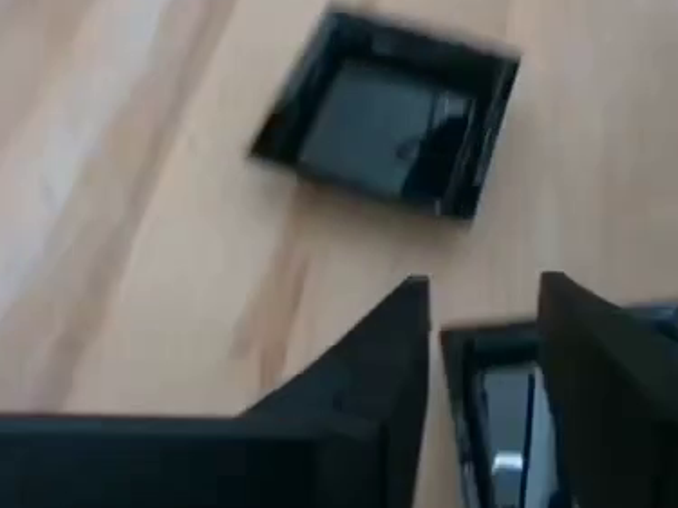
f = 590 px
the square mini plate at pixel (386,120) width (real) (centimetres): 6.3
